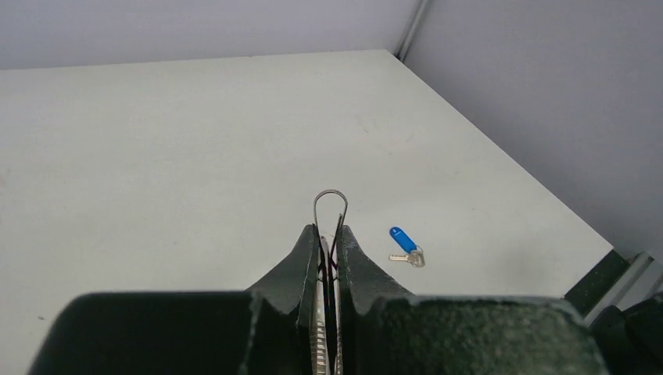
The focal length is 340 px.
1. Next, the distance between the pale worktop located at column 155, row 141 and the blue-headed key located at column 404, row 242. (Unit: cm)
39.8 centimetres
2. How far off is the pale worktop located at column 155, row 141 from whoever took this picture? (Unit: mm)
504 millimetres
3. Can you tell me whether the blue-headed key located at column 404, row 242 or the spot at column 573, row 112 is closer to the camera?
The blue-headed key located at column 404, row 242
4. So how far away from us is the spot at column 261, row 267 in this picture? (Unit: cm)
41.1 centimetres
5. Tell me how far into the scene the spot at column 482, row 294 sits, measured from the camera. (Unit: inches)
18.4 inches
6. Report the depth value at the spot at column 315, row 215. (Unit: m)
0.483 metres
